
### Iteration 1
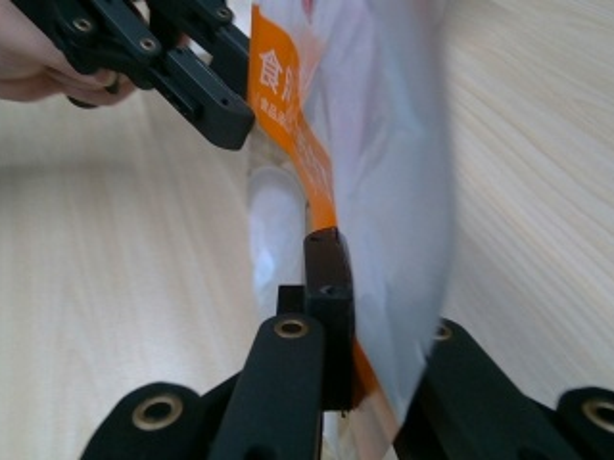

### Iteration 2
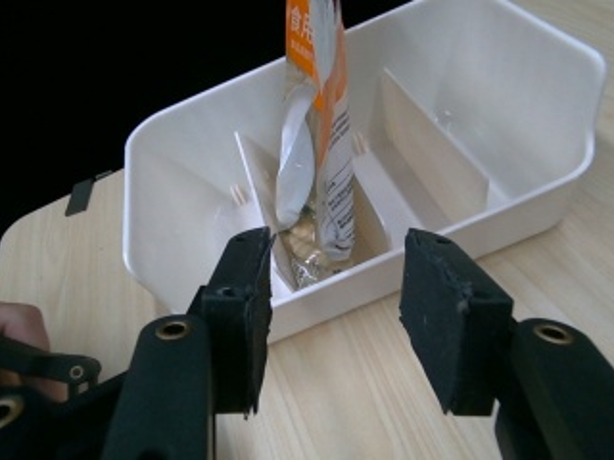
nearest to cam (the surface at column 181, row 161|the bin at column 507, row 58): bin at column 507, row 58
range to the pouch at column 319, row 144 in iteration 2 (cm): 20.3
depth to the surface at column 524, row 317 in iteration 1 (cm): 20.2
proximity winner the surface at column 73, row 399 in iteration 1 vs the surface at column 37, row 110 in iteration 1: surface at column 73, row 399 in iteration 1
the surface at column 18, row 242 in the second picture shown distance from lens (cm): 38.8
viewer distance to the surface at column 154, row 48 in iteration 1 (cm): 15.9
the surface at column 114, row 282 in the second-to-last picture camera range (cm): 24.6
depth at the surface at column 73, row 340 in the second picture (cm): 29.3
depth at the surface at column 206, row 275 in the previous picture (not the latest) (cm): 24.0
